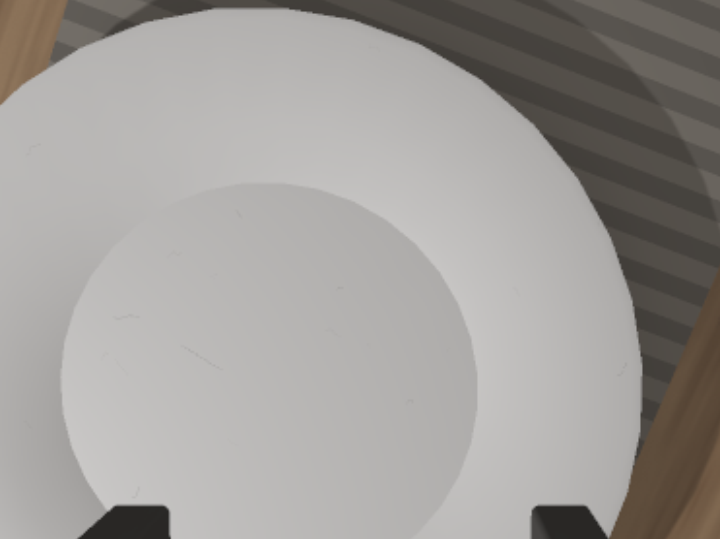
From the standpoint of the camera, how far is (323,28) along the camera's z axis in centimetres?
24.5

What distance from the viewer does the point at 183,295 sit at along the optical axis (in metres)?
0.266

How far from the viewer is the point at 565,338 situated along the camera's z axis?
25.0cm

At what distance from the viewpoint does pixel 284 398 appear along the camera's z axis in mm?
266

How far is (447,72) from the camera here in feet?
0.798

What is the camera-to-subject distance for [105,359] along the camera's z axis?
10.60 inches

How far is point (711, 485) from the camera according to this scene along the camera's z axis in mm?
264

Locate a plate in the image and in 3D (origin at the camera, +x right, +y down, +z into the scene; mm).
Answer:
(264, 328), at (-30, 20, 265)
